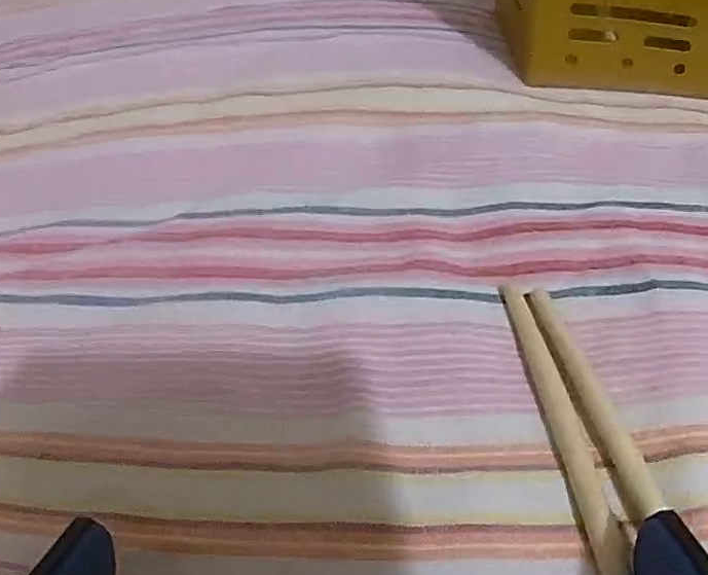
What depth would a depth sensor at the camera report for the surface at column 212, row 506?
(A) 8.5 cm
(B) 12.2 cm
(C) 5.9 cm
B
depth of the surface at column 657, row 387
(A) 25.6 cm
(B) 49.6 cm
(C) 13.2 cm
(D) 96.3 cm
C
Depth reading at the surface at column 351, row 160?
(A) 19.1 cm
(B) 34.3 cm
A
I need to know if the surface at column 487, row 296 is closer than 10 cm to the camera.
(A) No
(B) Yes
A
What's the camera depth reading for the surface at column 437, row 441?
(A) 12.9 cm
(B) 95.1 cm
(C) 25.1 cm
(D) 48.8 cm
A
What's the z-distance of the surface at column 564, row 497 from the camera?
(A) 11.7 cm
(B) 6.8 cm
A
